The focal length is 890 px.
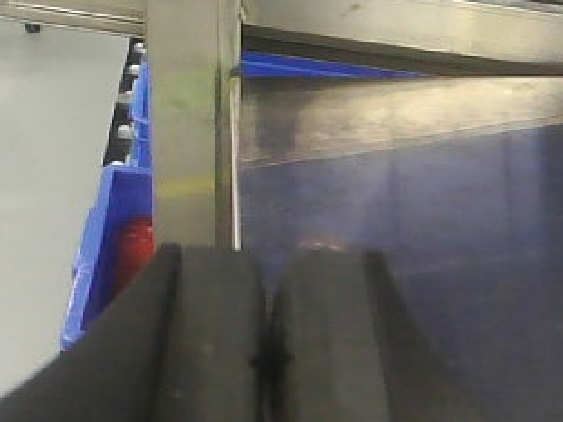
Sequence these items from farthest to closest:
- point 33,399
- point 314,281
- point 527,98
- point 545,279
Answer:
1. point 527,98
2. point 545,279
3. point 314,281
4. point 33,399

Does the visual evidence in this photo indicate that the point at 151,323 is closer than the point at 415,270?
Yes

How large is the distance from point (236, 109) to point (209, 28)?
10.0 cm

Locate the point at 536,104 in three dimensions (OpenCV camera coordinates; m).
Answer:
(0.164, -0.069, 0.578)

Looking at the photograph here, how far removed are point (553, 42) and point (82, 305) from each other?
0.624 metres

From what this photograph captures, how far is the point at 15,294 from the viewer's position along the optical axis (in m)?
1.759

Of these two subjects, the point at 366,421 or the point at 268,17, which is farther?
the point at 268,17

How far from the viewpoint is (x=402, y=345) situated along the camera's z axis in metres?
0.096

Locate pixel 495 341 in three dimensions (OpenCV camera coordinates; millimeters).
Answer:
(79, 48, 346)

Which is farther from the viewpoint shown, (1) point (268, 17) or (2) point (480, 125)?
(1) point (268, 17)

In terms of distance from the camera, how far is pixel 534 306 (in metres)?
0.365

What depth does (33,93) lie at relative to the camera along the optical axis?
2630 mm

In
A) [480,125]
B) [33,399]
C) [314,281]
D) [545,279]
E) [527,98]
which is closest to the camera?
[33,399]

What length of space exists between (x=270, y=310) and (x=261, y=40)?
546 mm

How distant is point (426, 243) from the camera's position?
1.317 feet

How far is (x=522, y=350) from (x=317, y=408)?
0.273 metres

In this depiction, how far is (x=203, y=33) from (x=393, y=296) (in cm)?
51.2

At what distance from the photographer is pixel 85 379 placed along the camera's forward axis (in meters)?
0.086

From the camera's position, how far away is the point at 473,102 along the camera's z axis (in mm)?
568

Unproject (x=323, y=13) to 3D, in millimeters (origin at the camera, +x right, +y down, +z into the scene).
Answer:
(29, -137, 611)

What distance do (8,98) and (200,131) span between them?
2109mm

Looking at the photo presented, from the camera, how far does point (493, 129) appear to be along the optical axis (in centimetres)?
53.1

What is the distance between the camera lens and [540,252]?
400mm
